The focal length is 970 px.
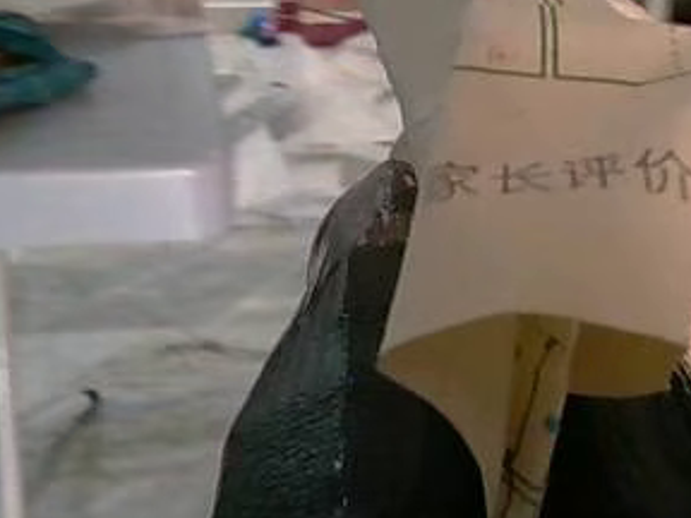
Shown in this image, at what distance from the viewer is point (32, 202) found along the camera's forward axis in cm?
44.8

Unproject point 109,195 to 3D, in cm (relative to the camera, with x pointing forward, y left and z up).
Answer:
(45.4, 10.9, 3.0)

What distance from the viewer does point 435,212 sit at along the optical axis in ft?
0.20

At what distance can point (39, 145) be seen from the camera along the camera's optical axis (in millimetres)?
460

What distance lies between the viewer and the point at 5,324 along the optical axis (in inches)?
36.51

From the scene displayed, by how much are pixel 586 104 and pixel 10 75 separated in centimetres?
47.1

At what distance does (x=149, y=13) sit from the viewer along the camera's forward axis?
0.61 m

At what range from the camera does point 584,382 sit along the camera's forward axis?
0.203 feet

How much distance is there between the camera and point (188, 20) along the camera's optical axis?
2.007 ft

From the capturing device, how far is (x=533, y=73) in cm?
6.5

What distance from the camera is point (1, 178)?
1.441 ft

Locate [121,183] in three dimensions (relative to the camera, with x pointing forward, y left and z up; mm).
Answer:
(452, 104, 35)

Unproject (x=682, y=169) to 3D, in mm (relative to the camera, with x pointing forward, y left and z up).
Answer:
(61, -21, 6)
